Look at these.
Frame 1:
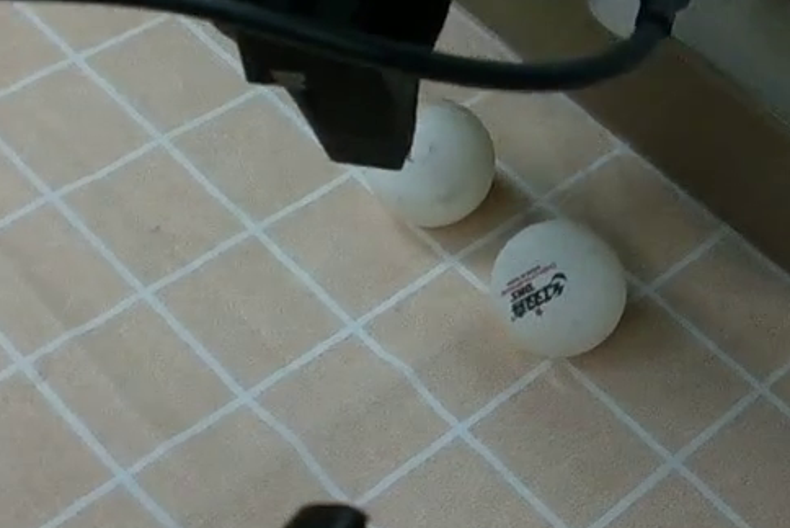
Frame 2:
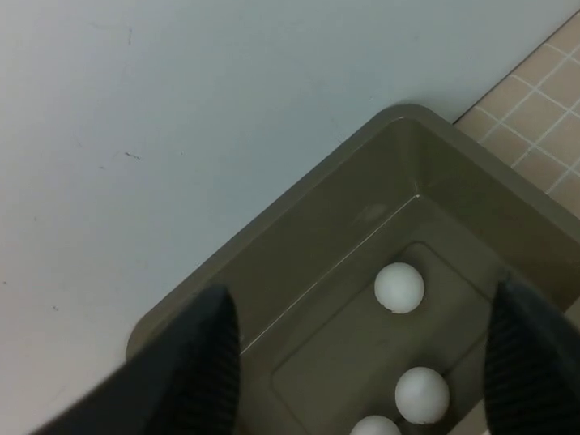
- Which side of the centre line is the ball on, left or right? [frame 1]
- right
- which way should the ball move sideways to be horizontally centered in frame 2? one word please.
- left
